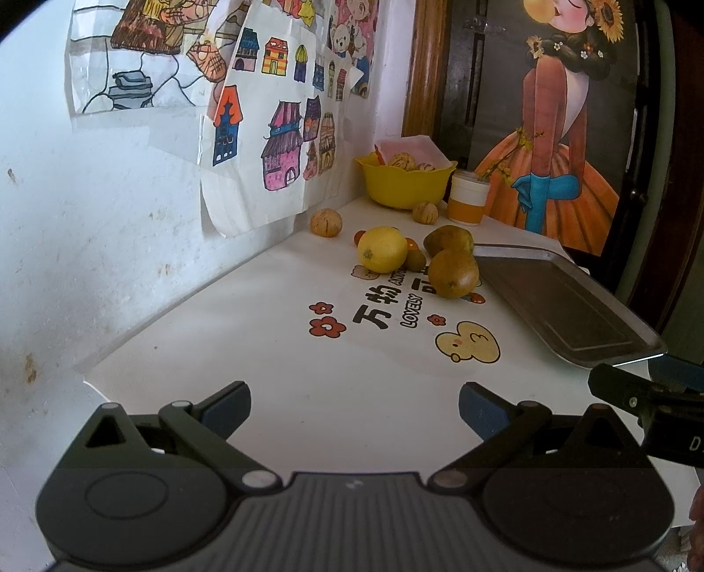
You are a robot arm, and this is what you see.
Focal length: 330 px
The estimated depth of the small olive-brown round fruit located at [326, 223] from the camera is 44.8 cm.
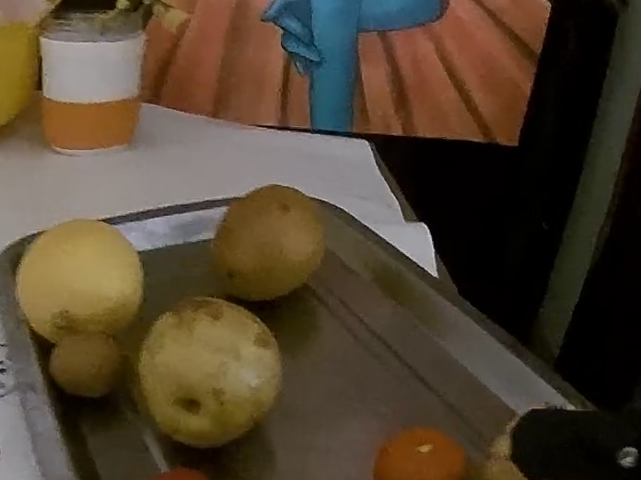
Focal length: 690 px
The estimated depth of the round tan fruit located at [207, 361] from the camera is 22.4 cm.
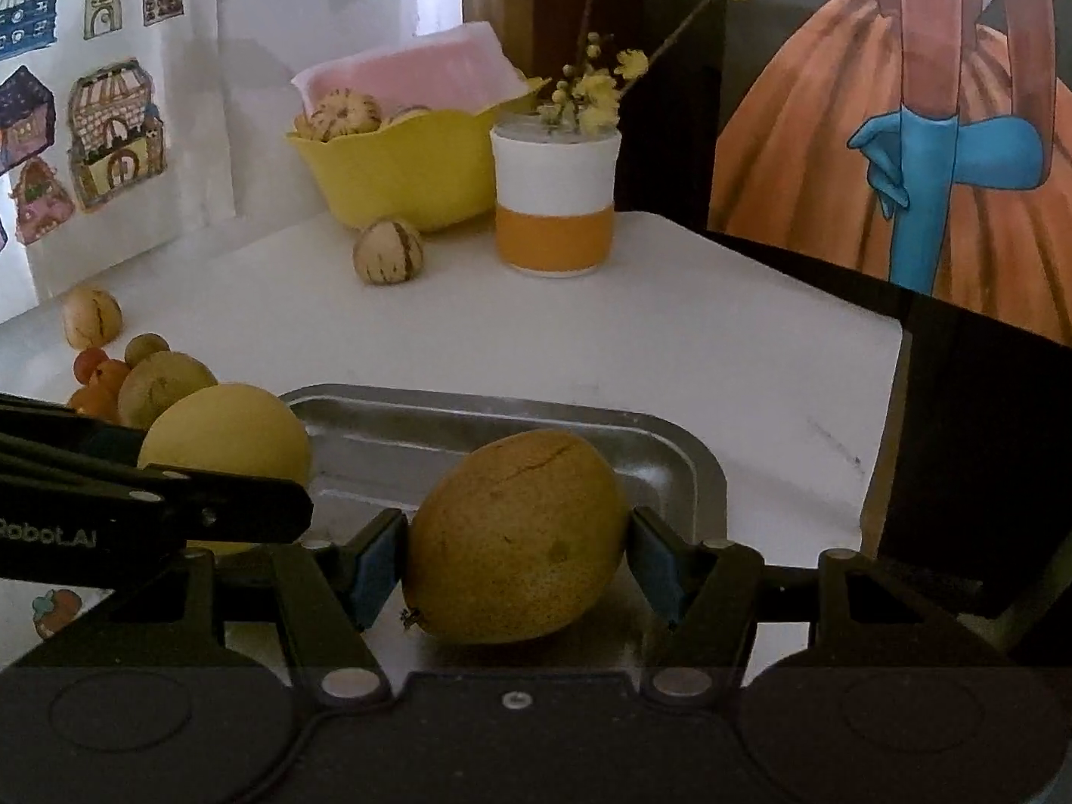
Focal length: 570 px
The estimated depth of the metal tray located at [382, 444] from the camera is 23.7 cm.
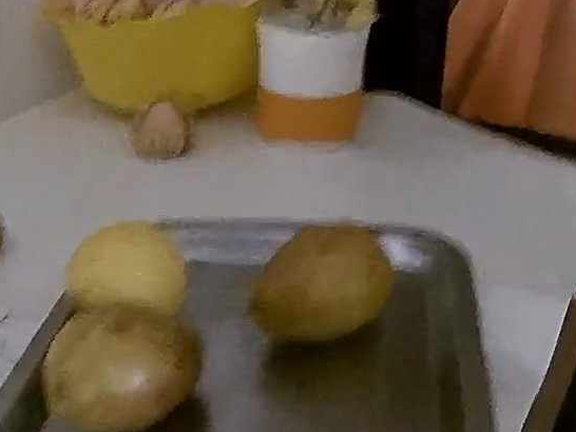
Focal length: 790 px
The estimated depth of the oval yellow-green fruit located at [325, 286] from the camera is 34.4 cm.
